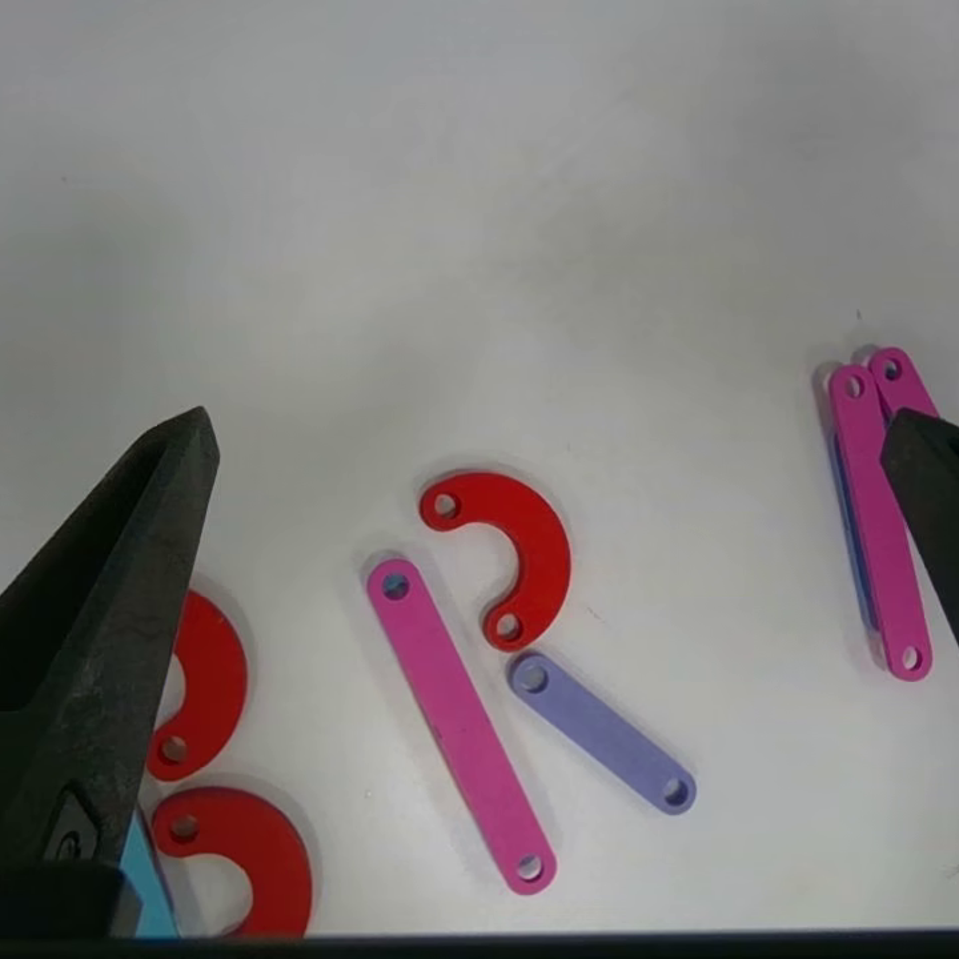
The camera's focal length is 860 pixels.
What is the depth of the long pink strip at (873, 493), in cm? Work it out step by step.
Real size ≈ 13.1 cm
Endpoints: (847, 365), (911, 679)
Size in pixels = √((911 - 847)² + (679 - 365)²) = 320 px
Distance = focal length × real size / size in pixels = 860 × 13.1 / 320 = 35.2 cm
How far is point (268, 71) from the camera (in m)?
0.323
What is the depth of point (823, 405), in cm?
35.7
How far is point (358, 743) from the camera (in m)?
0.309
